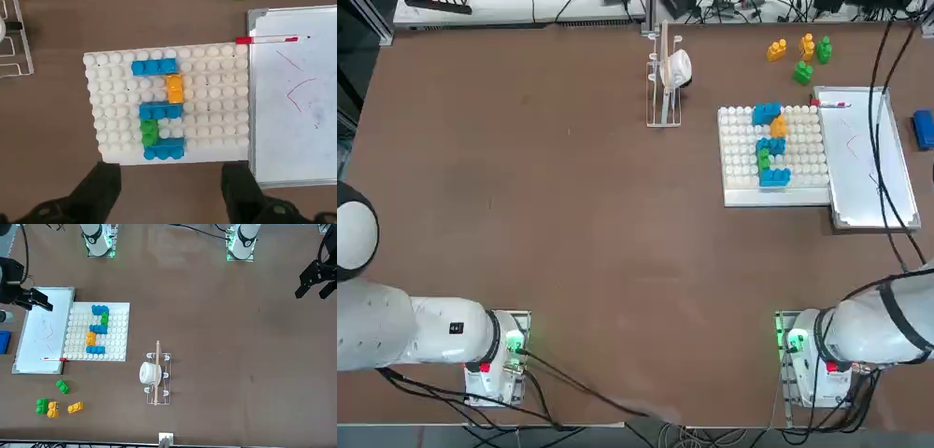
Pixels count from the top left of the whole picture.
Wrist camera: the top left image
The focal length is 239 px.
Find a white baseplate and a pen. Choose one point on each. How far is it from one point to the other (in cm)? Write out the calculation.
White baseplate: pixel (217, 96), depth ≈ 55.0 cm
Pen: pixel (271, 39), depth ≈ 52.8 cm
Gap across the image ≈ 17.4 cm
Depth gap = 55.0 − 52.8 = 2.2 cm
Straight-line distance = √(gap across the image² + depth gap²) = √(17.4² + 2.2²) = 17.5 cm
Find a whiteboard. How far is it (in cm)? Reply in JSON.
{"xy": [334, 126], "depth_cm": 57.5}
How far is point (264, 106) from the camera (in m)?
0.564
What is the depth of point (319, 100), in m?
0.560
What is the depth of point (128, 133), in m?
0.583
